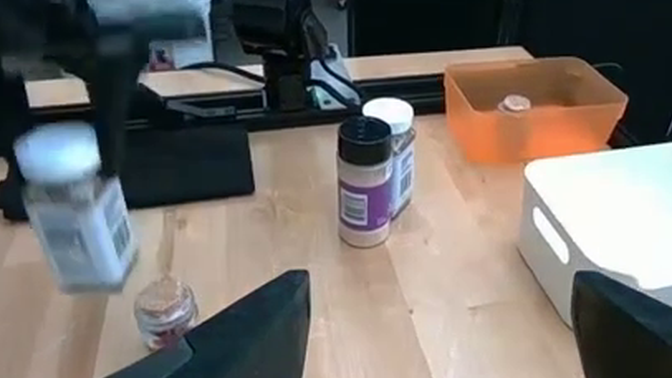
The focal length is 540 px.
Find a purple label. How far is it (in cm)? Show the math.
Location: (363, 201)
Edges: (340, 205), (389, 205)
Size in the image = 389 - 340 = 49 px
Actual size ≈ 4.3 cm
Depth = focal length * actual size / size in the image = 540 * 4.3 / 49 = 47.4 cm
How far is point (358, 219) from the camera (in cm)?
46.9
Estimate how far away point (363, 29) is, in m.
1.408
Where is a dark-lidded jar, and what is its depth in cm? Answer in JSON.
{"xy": [363, 145], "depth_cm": 42.5}
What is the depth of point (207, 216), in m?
0.514
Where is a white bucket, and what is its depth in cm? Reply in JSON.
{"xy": [636, 218], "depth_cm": 52.3}
